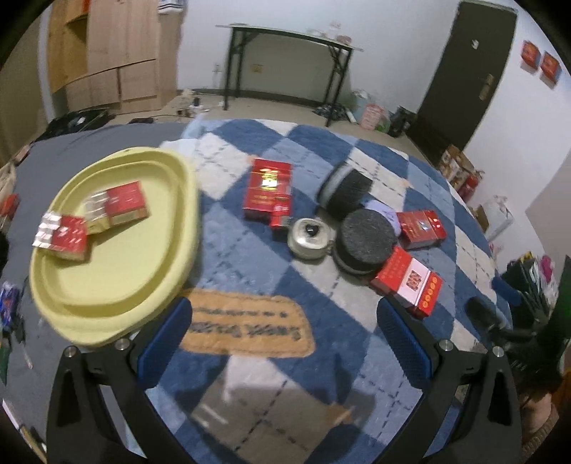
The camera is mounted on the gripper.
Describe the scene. A pale yellow-green container with two red and beige packages inside sits on a blue, white and tan patterned cloth. Beside it is a group of red packages, dark round objects and a small light-coloured round item. Dark gripper fingers show at the bottom, and a cluttered room with a table is in the background.
Given the spot at pixel column 181, row 94 and the spot at pixel column 261, row 342, return the one closer to the camera. The spot at pixel column 261, row 342
What distance separates the yellow tray @ column 118, row 286 from the camera? ~19.1 cm
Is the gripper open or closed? It is open.
How far apart, point to point, are the small metal tin @ column 309, row 238 and the spot at pixel column 452, row 259? ~26.5 cm
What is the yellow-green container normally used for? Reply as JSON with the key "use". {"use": "holding or carrying things"}
